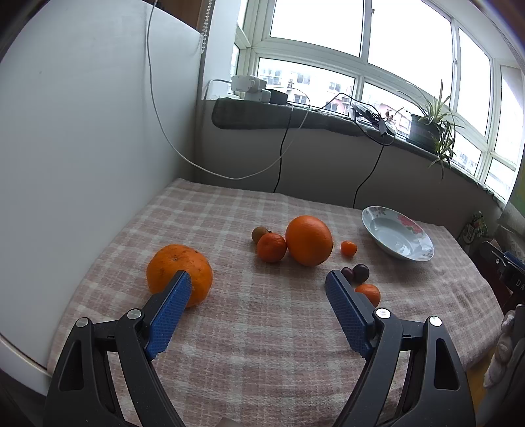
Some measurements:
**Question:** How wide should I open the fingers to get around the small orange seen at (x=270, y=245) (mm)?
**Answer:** 40 mm

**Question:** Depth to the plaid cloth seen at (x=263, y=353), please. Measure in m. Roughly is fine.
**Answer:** Estimated at 0.16 m.

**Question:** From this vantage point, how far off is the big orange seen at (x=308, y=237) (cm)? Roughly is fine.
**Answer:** The camera is 25 cm from the big orange seen at (x=308, y=237).

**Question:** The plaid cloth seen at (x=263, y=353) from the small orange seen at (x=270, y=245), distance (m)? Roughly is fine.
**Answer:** I'd say 0.14 m.

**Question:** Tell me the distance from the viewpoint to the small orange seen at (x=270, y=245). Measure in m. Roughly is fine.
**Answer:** Around 0.27 m.

